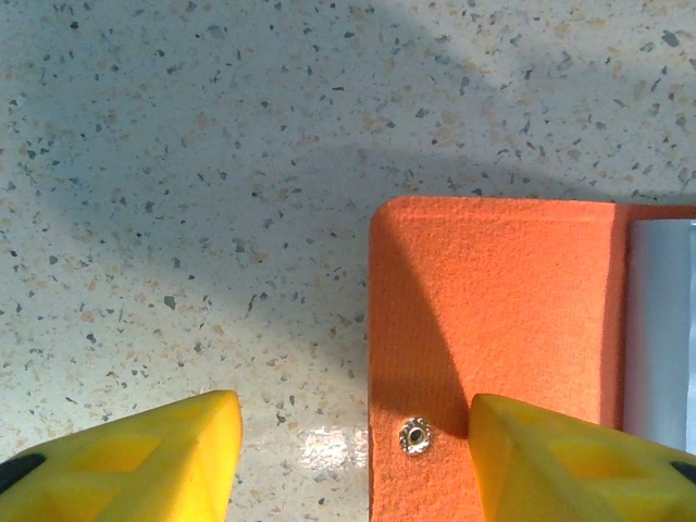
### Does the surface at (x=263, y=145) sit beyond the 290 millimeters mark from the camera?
no

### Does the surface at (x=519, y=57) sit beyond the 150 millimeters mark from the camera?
no

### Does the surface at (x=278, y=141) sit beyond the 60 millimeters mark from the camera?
yes

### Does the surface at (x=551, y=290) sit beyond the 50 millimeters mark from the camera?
yes

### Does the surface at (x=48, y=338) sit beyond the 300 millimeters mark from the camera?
no

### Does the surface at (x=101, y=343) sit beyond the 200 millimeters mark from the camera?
no

